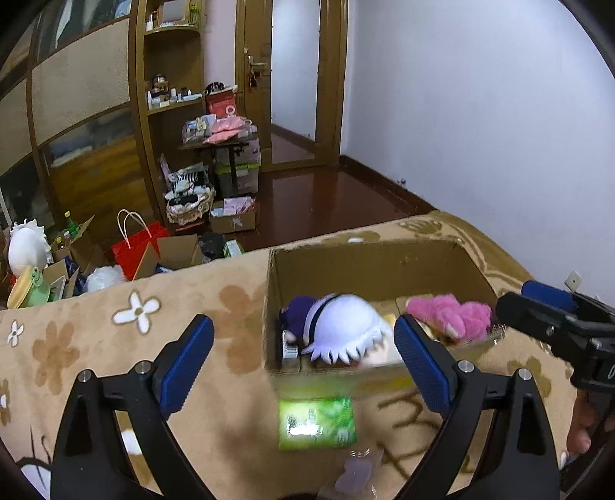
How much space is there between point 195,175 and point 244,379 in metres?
1.172

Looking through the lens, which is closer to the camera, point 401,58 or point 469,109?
point 469,109

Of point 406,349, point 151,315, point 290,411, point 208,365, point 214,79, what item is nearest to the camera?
point 406,349

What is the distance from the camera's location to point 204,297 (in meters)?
0.336

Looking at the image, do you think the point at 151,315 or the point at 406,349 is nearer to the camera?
the point at 406,349

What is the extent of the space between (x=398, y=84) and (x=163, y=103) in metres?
1.445

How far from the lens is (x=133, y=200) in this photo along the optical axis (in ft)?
3.389

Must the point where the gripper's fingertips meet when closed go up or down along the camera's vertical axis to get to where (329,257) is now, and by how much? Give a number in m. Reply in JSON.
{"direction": "up", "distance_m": 0.028}

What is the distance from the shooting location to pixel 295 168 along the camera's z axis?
2029 millimetres

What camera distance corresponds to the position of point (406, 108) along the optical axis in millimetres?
1264

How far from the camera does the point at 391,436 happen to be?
0.606ft

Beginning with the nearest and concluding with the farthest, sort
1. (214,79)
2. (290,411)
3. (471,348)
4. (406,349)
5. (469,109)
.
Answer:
(406,349)
(471,348)
(290,411)
(469,109)
(214,79)

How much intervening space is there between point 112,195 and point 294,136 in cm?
149.6

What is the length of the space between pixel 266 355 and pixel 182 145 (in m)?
1.165

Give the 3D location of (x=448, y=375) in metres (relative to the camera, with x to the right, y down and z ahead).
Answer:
(0.050, 0.043, 0.063)

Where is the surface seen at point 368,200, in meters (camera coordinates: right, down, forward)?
(0.461, -0.358, 1.622)

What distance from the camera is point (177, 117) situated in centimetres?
103.8

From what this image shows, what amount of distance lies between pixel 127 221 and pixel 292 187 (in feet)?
3.845

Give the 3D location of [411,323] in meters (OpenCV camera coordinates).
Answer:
(0.050, 0.033, 0.098)

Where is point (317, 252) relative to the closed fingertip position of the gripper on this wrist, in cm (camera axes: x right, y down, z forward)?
(1.5, -3.3, 13.5)

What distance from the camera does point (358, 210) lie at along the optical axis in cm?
151.1

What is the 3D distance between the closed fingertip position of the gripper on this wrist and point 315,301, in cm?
10.4

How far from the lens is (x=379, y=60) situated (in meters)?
1.269

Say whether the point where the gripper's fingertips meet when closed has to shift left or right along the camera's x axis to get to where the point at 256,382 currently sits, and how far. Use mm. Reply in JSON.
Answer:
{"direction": "left", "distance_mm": 54}

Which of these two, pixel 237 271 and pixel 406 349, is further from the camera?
pixel 237 271

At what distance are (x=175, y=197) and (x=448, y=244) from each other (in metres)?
1.188

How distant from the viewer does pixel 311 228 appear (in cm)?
132.0
